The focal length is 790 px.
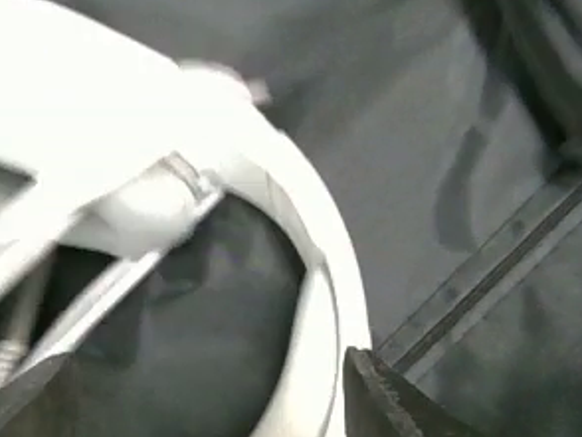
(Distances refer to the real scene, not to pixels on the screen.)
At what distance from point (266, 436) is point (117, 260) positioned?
0.285 ft

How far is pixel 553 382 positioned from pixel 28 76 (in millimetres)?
171

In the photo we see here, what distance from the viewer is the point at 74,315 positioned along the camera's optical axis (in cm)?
25.1

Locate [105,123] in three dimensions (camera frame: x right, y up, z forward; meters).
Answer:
(-0.050, 0.026, 0.211)

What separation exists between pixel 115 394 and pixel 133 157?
0.284 feet

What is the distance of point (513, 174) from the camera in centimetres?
25.4

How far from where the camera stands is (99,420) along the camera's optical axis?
251 mm

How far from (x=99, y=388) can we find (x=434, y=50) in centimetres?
15.9

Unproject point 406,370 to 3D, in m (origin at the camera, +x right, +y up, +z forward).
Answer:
(0.035, -0.047, 0.241)

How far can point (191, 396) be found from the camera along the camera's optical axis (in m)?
0.249

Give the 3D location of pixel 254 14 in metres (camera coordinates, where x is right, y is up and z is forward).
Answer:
(-0.013, 0.072, 0.282)

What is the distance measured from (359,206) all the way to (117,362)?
9.5cm

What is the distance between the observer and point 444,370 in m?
0.237

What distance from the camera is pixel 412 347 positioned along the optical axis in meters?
0.242

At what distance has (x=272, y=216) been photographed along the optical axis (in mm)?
246

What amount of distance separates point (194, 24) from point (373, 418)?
0.198m

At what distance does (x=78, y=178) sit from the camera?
20.5 cm

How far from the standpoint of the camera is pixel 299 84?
0.899 ft
